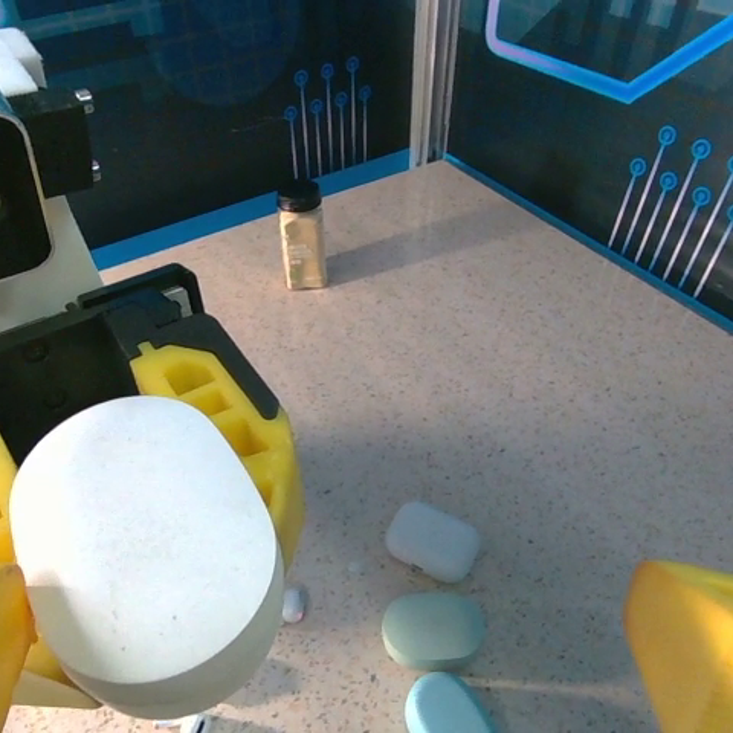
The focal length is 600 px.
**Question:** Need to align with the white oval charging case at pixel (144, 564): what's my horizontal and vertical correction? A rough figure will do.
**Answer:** Depth aside, aligning with the white oval charging case at pixel (144, 564) needs a move of 0.03 m to the left and 0.00 m up.

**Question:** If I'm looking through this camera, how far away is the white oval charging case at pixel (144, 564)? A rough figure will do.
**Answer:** The white oval charging case at pixel (144, 564) lies at roughly 0.10 m from the camera.

